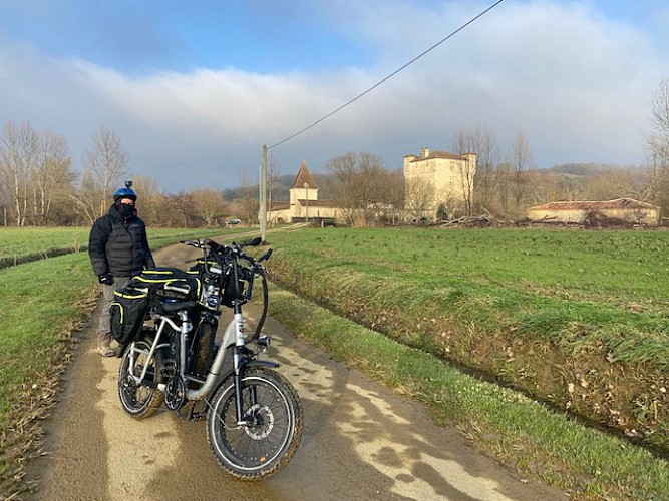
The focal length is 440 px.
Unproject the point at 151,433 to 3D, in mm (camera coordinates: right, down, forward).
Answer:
(-1593, 1597, 3826)

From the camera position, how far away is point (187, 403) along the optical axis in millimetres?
4078

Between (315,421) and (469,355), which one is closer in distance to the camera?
(315,421)

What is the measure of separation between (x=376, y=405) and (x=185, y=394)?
6.38ft

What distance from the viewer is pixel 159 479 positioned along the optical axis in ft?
10.3

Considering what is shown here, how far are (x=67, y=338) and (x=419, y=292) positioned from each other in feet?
20.5

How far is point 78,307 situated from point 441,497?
8.53 metres

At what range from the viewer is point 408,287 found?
376 inches

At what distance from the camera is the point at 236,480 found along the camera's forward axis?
3.16 m

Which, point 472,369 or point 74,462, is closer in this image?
point 74,462

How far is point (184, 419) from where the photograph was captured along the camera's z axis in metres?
3.86

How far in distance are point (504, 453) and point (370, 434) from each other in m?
1.10

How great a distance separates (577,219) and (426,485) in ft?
231

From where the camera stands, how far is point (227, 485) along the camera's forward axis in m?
3.09

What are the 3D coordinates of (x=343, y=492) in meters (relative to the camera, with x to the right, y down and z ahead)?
(0.06, 1.67, 3.02)

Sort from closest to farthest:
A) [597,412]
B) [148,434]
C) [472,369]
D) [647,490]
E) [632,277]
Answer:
[647,490]
[148,434]
[597,412]
[472,369]
[632,277]

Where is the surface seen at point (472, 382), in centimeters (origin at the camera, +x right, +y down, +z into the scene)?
(162, 154, 513)

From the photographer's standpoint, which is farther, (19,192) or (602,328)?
(19,192)

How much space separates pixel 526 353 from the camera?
6.03 meters

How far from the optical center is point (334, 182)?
68188 mm

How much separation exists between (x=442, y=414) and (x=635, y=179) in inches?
3581

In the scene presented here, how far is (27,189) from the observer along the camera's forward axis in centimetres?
6762

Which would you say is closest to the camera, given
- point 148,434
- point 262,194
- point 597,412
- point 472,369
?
point 148,434
